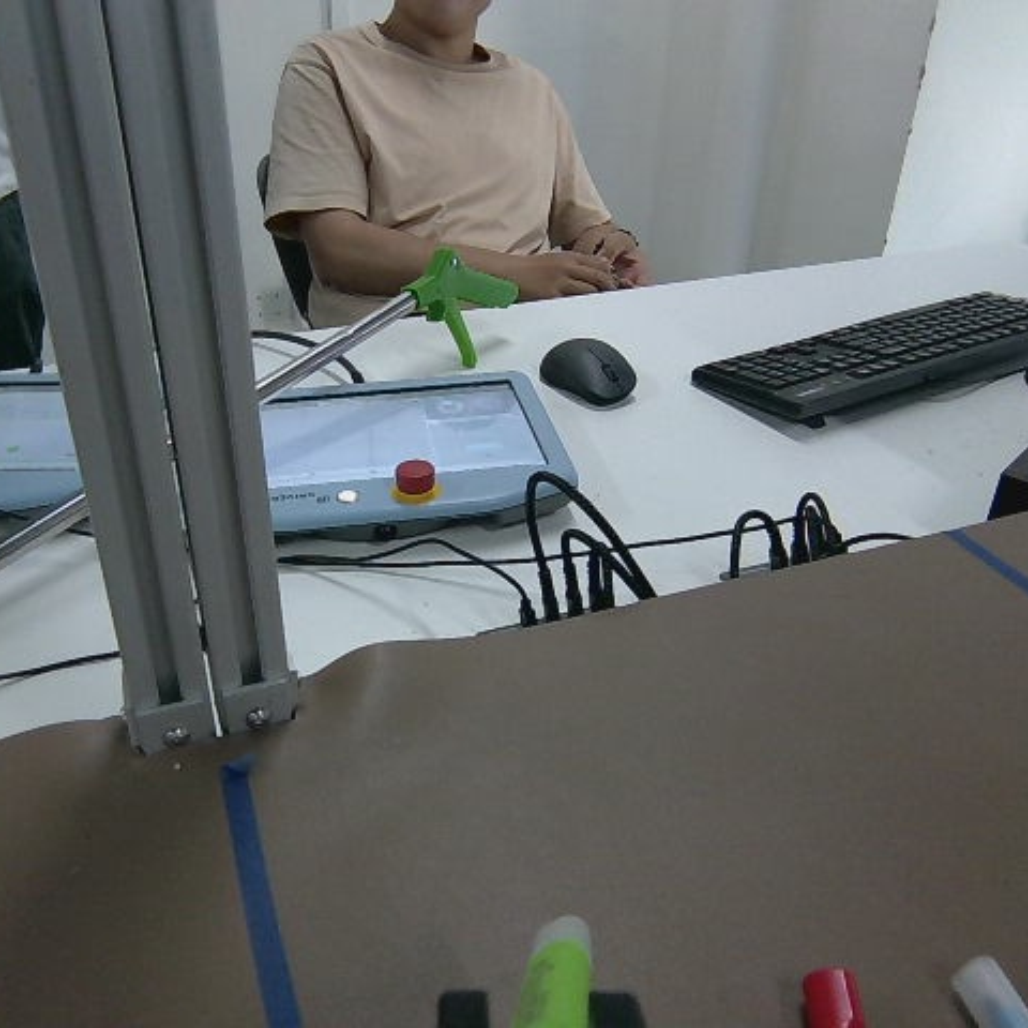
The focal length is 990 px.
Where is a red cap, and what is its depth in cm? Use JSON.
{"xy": [829, 986], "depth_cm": 30.1}
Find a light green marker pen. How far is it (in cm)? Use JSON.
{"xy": [545, 996], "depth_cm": 19.1}
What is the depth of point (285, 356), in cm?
102.7
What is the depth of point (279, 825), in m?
0.372
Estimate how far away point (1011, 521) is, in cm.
55.5
